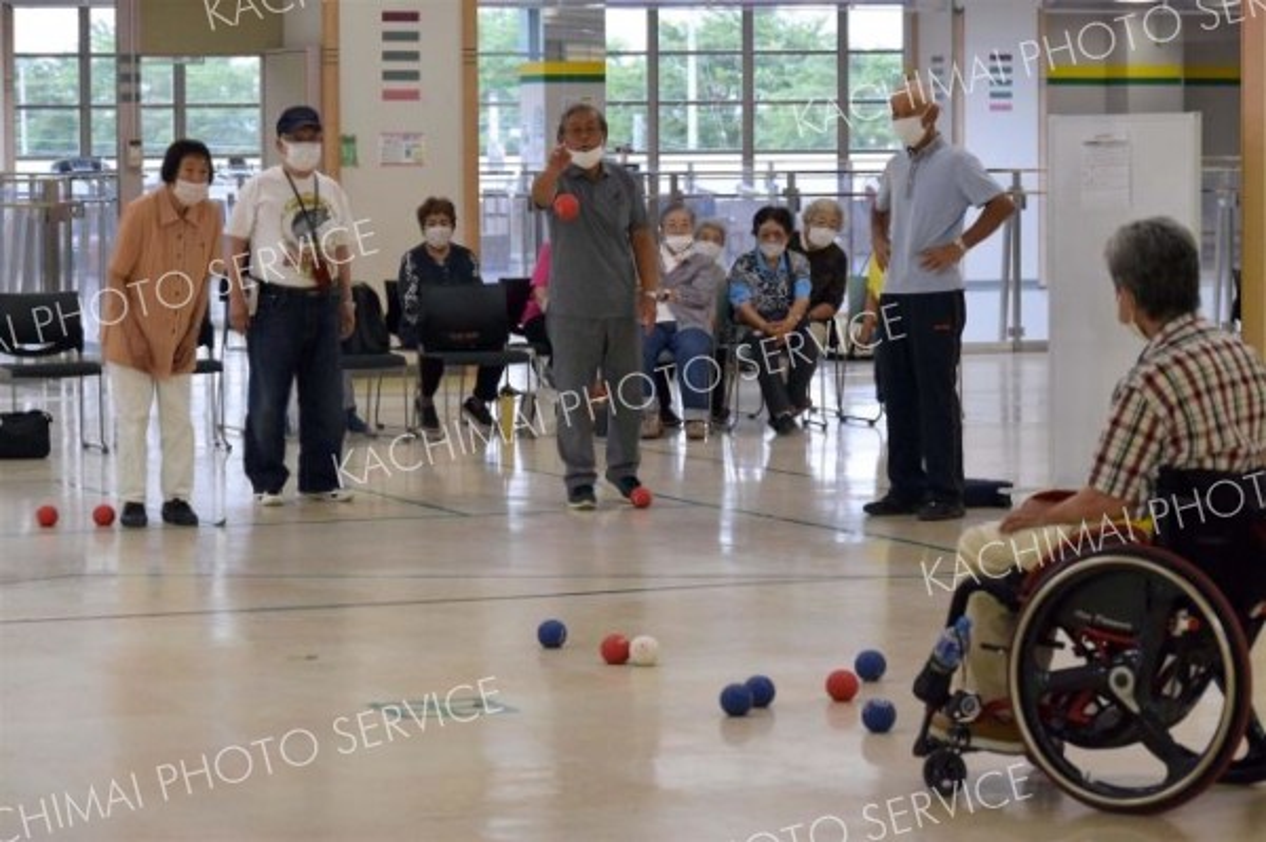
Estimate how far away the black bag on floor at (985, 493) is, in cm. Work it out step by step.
Opposite edges: (963, 493), (1011, 494)
Physical span ≈ 19.2 cm
Apparent span = √((1011 − 963)² + (494 − 493)²) = 48 px
Focal length ≈ 3240 px
Depth = focal length × physical span / apparent span = 3240 × 19.2 / 48 = 1296.0 cm
